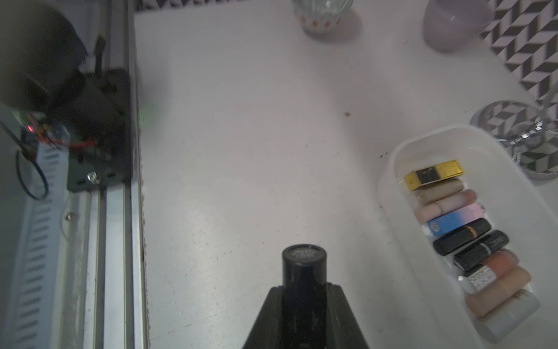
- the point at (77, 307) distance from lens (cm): 21.3
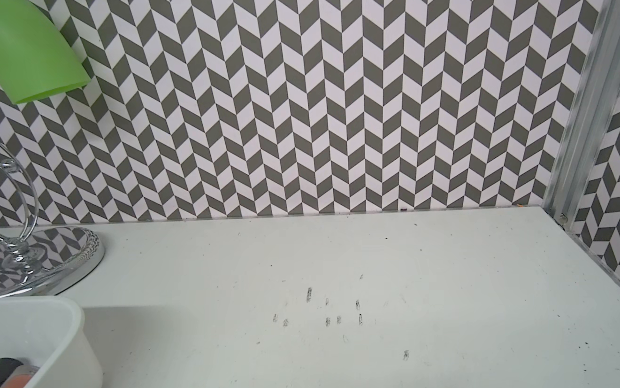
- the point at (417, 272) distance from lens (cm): 33.4
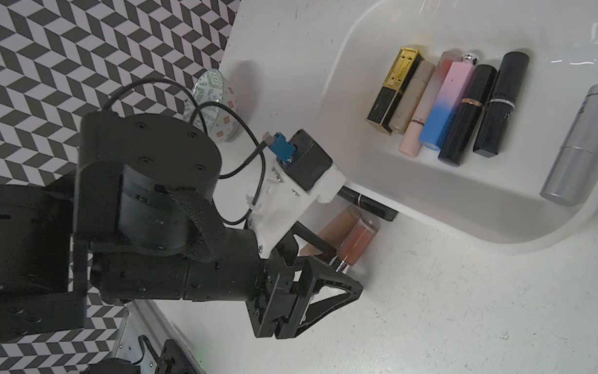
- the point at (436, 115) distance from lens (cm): 29.2
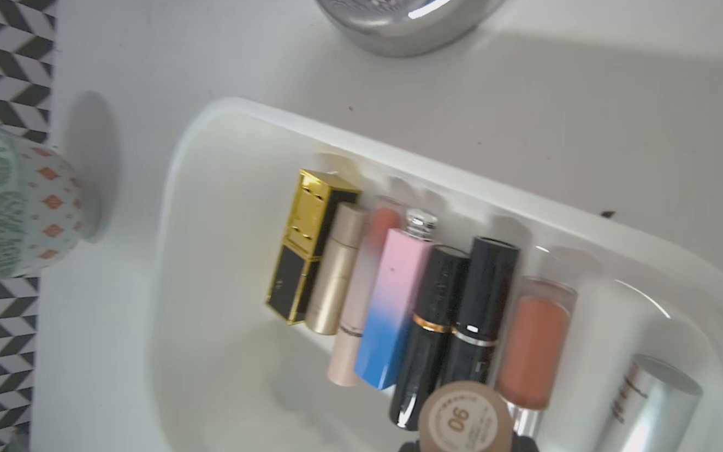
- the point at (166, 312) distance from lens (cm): 21.5
